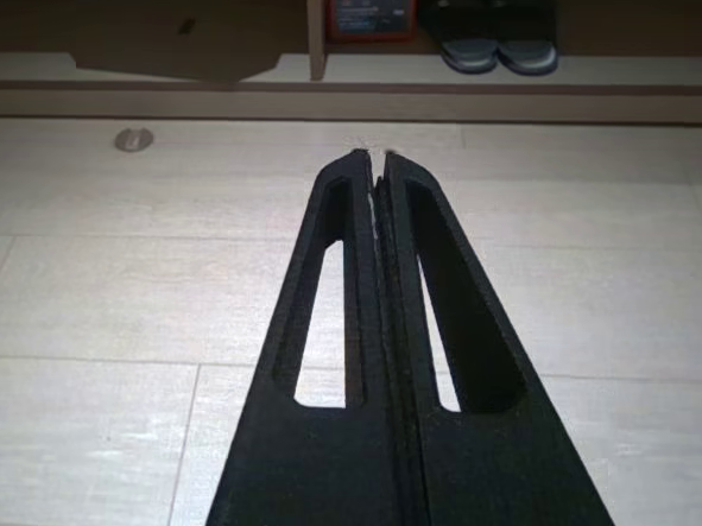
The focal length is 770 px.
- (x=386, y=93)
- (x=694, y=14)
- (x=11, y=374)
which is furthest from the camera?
(x=694, y=14)

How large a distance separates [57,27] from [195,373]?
68.3 centimetres

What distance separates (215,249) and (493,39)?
1.723 ft

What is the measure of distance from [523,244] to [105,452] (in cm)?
56.9

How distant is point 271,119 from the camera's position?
1168 millimetres

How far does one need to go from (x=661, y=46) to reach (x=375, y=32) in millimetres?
436

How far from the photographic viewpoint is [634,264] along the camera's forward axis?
39.19 inches

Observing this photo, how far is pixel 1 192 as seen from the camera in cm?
106.3

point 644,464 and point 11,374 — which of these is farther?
point 11,374

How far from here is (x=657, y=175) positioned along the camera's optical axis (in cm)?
110.3

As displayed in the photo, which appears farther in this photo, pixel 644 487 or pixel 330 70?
pixel 330 70

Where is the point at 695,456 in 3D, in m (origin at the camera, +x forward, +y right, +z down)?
(0.824, 0.351, 0.196)

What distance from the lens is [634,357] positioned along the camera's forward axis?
0.904 m

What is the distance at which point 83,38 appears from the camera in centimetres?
119.6

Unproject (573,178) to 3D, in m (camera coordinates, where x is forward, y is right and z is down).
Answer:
(1.095, 0.309, -0.121)

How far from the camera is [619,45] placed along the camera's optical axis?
1.187 metres

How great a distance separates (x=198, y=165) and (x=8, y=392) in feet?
1.355

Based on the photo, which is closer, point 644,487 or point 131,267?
point 644,487

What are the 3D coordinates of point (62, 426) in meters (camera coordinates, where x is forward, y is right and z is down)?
(0.831, -0.313, 0.176)

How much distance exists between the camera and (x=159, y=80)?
112.9 cm

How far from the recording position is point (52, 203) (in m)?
1.050

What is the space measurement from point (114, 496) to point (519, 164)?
696 millimetres

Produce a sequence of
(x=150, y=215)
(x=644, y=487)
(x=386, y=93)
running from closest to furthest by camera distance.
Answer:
1. (x=644, y=487)
2. (x=150, y=215)
3. (x=386, y=93)
